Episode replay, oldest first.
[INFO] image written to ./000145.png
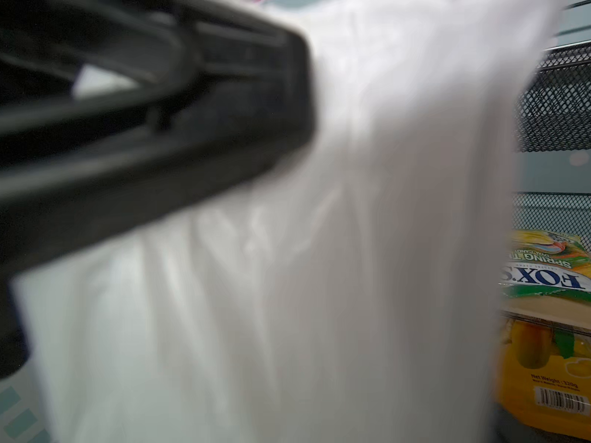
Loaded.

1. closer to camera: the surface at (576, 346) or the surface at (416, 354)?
The surface at (416, 354)
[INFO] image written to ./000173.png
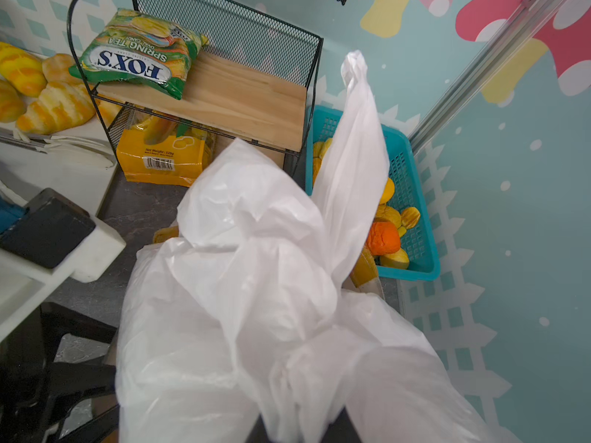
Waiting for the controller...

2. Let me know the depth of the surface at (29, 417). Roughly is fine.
14 centimeters
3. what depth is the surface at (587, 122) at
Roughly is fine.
30 centimeters
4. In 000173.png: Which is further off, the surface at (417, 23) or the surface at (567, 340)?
The surface at (417, 23)
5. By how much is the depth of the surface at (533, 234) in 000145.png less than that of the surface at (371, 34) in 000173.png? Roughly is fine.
11 centimeters
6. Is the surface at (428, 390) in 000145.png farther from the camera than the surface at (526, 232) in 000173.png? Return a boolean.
False
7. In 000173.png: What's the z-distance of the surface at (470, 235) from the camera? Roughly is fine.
43 centimeters
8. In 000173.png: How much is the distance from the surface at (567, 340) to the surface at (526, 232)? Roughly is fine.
13 centimeters
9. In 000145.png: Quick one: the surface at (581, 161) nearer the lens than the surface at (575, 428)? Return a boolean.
False
